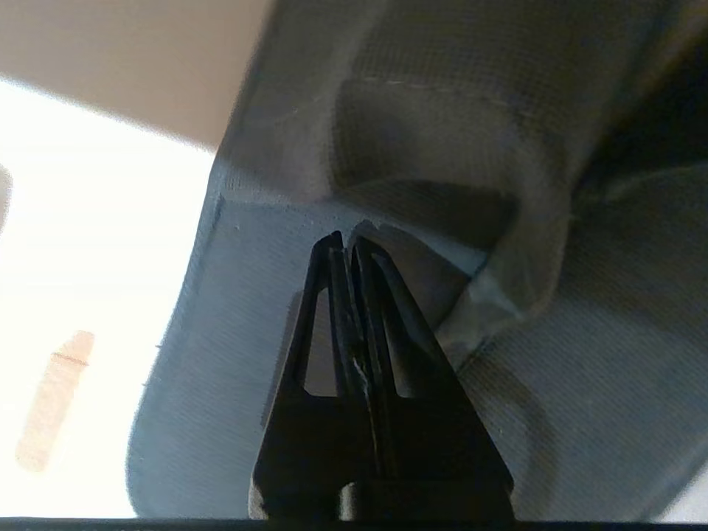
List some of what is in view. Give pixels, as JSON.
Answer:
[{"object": "slippers", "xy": [355, 133]}]

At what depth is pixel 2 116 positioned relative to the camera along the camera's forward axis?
0.143 m

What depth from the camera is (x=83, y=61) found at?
147 mm

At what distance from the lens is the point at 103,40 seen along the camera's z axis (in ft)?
0.481

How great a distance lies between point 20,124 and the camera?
143 mm

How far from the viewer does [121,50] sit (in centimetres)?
14.7

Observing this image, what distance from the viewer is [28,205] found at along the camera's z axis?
5.60 inches

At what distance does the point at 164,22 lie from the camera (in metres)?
0.148

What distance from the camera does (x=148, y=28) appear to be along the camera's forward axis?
147 mm
